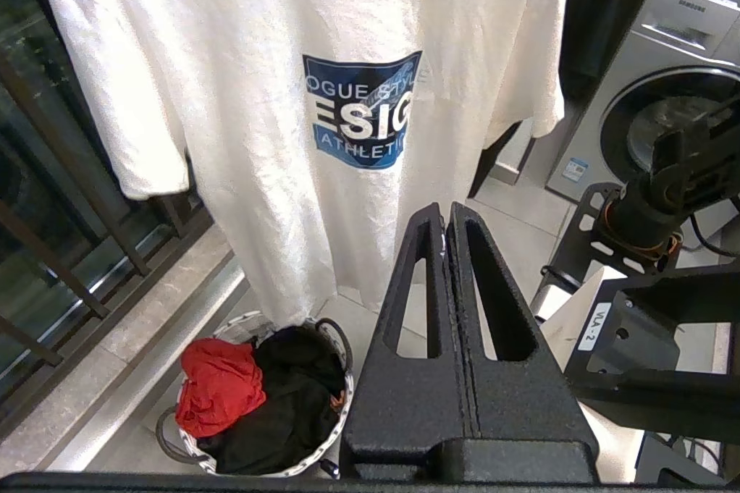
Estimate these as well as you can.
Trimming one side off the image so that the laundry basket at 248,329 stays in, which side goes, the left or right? right
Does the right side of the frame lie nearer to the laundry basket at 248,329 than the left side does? no
